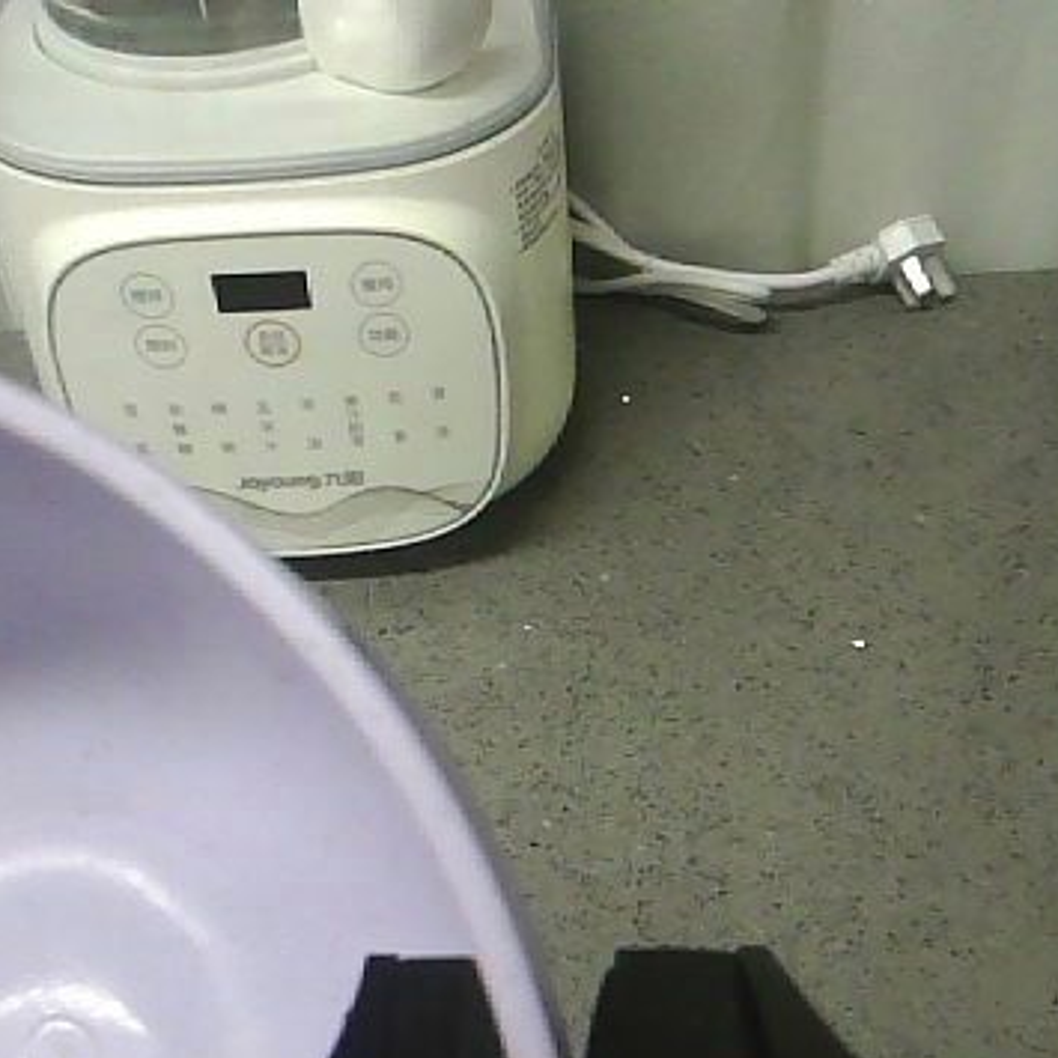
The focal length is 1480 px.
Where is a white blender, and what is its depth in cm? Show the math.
Location: (278, 216)
Endpoints: (4, 277), (570, 277)
Apparent size = 570 - 4 = 566 px
Real size ≈ 19.2 cm
Depth = focal length × real size / apparent size = 1480 × 19.2 / 566 = 50.2 cm
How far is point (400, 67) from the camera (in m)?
0.465
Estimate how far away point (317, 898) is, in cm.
13.8
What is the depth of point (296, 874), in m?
0.139
